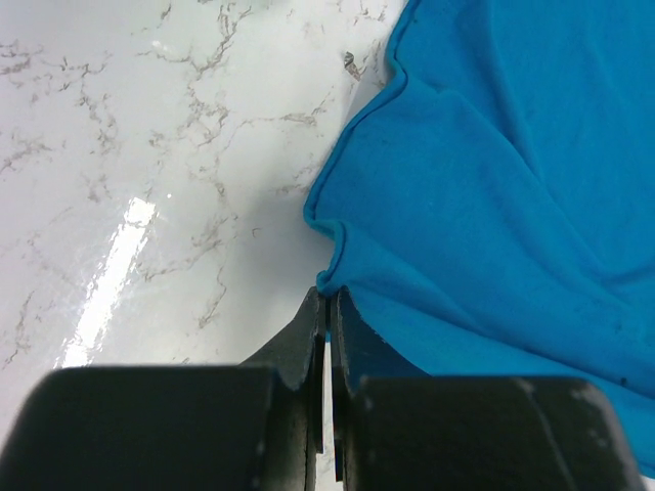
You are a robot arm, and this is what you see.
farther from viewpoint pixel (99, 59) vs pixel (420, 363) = pixel (420, 363)
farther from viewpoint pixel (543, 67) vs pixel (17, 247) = pixel (543, 67)
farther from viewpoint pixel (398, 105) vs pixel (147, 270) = pixel (398, 105)
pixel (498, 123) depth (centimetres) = 22.0
